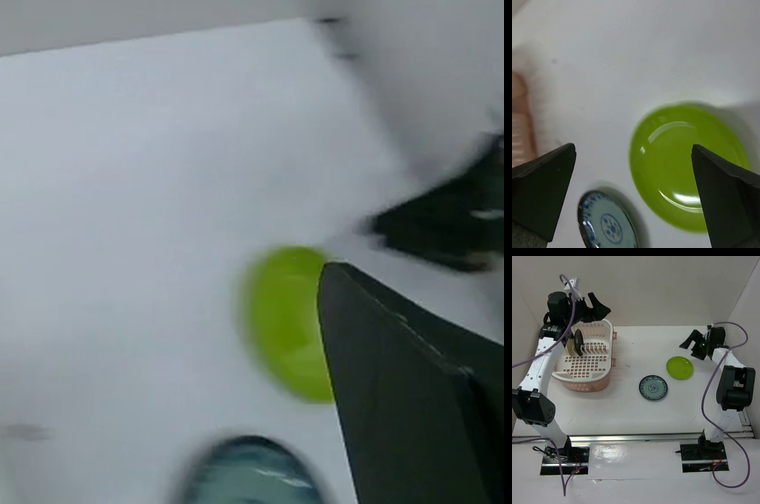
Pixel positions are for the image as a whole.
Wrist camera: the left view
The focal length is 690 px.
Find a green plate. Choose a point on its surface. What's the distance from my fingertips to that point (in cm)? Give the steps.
Where the fingertips would meet: at (127, 270), depth ≈ 14.9 cm
Green plate: at (285, 319), depth ≈ 63.6 cm
Ahead = object depth - fingertip depth = 63.6 - 14.9 = 48.7 cm
Right of the fingertips ≈ 12.7 cm
Down from the fingertips ≈ 10.0 cm
Distance = √(ahead² + right² + down²) = √(48.7² + 12.7² + 10.0²) = 51.3 cm
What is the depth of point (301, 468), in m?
0.57
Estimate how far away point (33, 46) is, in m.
0.64
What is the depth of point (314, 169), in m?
0.76
